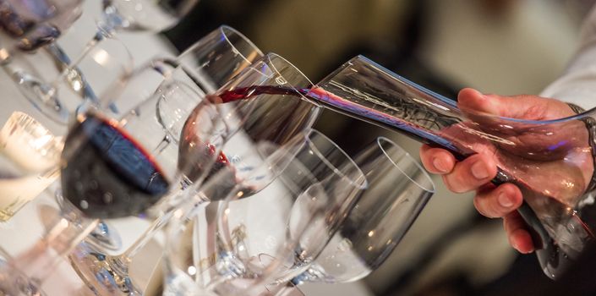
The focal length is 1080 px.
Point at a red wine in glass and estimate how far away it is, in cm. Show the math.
Location: (109, 171)
Edges: (68, 134), (149, 206)
Size in pixels = √((149 - 68)² + (206 - 134)²) = 108 px
Physical size ≈ 8.0 cm
Distance = focal length × physical size / size in pixels = 1080 × 8.0 / 108 = 80.0 cm
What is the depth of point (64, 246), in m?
0.825
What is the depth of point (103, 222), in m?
0.831
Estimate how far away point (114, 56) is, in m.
0.962
